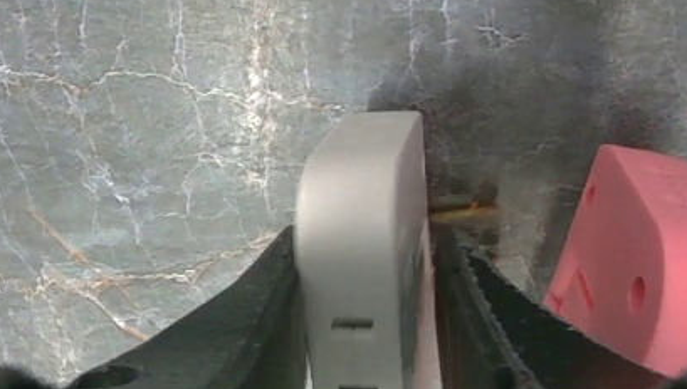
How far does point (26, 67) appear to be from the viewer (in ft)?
0.603

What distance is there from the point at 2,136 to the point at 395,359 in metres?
0.129

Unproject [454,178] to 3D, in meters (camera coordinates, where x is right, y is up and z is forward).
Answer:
(0.026, 0.004, 0.168)

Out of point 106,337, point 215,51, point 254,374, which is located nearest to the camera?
point 254,374

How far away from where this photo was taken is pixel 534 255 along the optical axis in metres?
0.172

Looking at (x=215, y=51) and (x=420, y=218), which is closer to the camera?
(x=420, y=218)

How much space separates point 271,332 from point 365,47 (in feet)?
0.276

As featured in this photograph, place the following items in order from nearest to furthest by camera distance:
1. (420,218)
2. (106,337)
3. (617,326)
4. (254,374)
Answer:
1. (254,374)
2. (617,326)
3. (420,218)
4. (106,337)

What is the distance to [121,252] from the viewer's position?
202mm

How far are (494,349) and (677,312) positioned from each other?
40 millimetres

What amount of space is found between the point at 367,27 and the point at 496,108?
0.110ft

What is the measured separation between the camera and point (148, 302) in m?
0.208

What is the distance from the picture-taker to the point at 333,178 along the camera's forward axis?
12.0 cm

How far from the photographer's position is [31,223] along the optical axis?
0.205 m

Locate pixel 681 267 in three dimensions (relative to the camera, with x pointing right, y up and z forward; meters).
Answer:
(0.051, -0.011, 0.108)

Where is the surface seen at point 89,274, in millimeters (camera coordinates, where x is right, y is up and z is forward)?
(-71, -22, 208)

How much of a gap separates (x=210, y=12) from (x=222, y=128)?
2.8cm

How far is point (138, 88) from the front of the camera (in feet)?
0.586

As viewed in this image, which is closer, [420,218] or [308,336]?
[308,336]

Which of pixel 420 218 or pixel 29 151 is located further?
pixel 29 151

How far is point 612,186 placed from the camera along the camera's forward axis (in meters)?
0.136

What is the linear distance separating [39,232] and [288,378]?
0.420 ft

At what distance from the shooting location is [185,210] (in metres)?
0.191
